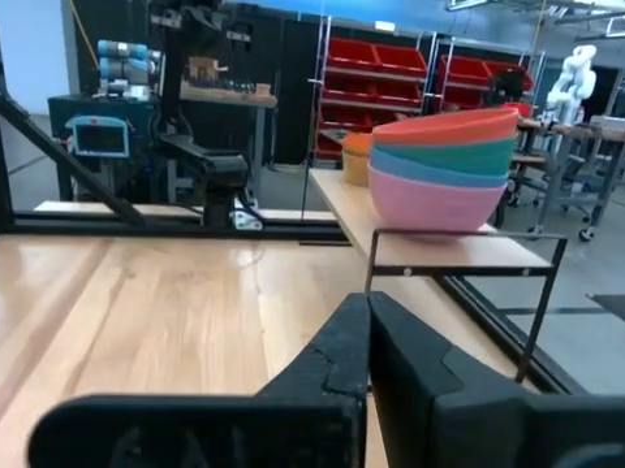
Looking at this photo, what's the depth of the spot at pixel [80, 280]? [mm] 599 millimetres
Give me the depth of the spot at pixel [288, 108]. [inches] 174.6 inches
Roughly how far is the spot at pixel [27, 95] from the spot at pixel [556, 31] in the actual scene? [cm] 567.3 centimetres
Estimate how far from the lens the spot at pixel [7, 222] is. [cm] 71.2 centimetres
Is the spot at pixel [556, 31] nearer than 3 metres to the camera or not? No
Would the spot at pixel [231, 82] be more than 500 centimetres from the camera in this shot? No
